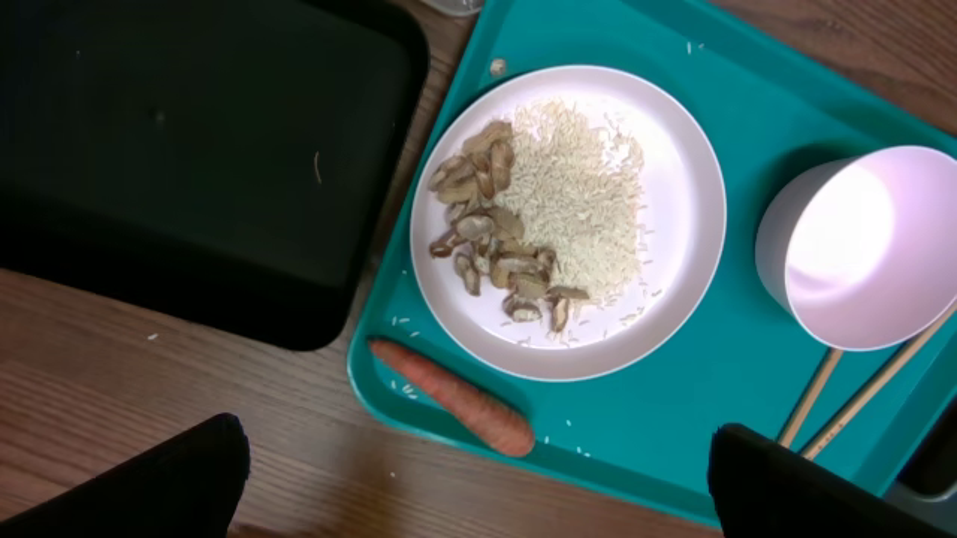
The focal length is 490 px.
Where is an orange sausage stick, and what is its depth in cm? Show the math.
Position in the image: (447, 396)
Opposite edges: (371, 341), (531, 447)
Size in pixels = √((531 - 371)² + (447 - 341)²) = 192 px
True size ≈ 12.4 cm
Distance = focal length × true size / size in pixels = 490 × 12.4 / 192 = 31.6 cm
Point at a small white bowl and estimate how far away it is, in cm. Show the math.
Position in the image: (860, 245)
Opposite edges: (856, 159), (856, 350)
Size in pixels = 350 - 159 = 191 px
True size ≈ 11.7 cm
Distance = focal length × true size / size in pixels = 490 × 11.7 / 191 = 30.0 cm
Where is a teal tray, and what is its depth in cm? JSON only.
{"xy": [718, 390], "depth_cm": 34.5}
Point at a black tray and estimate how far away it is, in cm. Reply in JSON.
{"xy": [181, 150], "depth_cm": 26.9}
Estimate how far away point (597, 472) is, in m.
0.349
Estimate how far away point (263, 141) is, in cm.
27.1
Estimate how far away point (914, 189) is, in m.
0.287
